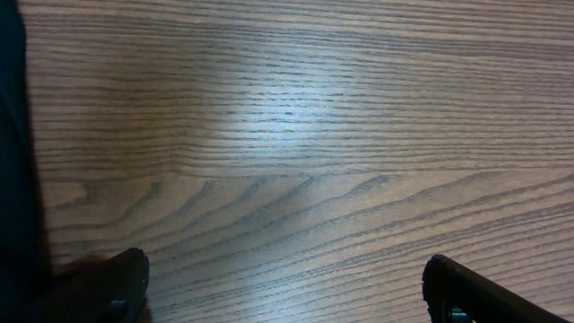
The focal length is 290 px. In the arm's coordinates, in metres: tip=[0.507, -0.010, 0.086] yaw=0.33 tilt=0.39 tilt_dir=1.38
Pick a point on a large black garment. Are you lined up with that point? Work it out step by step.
Large black garment: at (22, 259)
Spot straight below the gripper: (257, 199)
Offset right in the picture ≈ -0.120 m
Offset up in the picture ≈ -0.023 m
Picture right, in the arm's axes = (cos(yaw), sin(yaw)) = (cos(0.33), sin(0.33)) = (0.946, 0.324)
Picture up, in the arm's axes = (-sin(yaw), cos(yaw)) = (-0.324, 0.946)
Move = offset right × picture right + offset up × picture up = -0.120 × (0.946, 0.324) + (-0.023) × (-0.324, 0.946) = (-0.106, -0.061) m
Target = tip + move = (0.507, -0.010) + (-0.106, -0.061) = (0.401, -0.071) m
Length of the move = √((-0.106)² + (-0.061)²) = 0.122 m
Lined up (within 0.02 m)? 0.122 ≥ 0.02, so no
